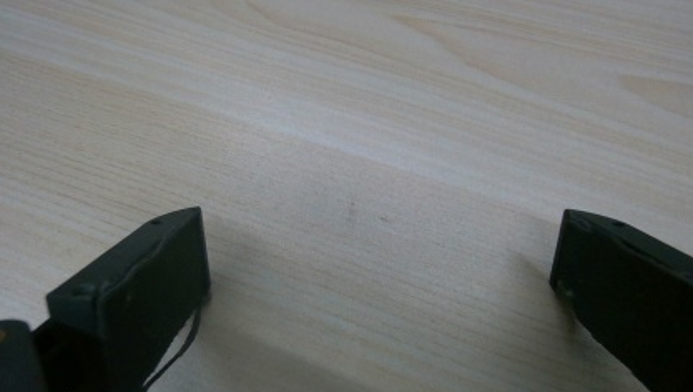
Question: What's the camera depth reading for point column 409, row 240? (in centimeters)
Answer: Its depth is about 10.6 centimeters.

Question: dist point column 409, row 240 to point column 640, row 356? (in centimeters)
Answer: Straight line: 5.6 centimeters.

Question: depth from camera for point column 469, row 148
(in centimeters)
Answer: About 12.0 centimeters from the camera.

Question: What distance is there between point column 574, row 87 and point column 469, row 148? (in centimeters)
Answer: Around 5.0 centimeters, point to point.

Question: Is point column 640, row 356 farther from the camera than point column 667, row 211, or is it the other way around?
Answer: Point column 667, row 211, I'd say.

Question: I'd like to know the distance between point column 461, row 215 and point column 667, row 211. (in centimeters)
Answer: Estimated: 6.3 centimeters.

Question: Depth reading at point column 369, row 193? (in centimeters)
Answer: It's about 11.3 centimeters away.

